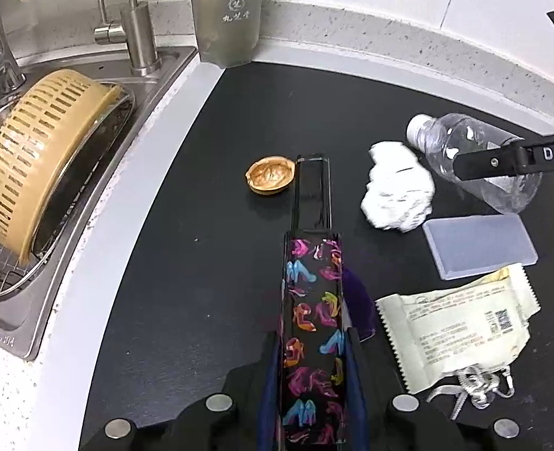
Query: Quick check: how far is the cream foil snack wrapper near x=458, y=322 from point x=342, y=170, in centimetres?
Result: Roughly 15.6 cm.
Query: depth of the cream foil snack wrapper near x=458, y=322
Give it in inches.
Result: About 6.9 in.
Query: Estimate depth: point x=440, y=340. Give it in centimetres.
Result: Around 17.2 cm.
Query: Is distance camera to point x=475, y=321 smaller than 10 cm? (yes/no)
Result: No.
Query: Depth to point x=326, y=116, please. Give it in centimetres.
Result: That's 31.7 cm.
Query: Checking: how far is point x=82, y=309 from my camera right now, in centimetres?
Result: Its depth is about 20.2 cm.
